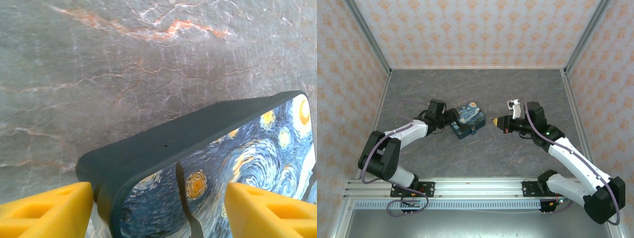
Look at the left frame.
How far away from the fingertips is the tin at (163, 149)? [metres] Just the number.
0.020
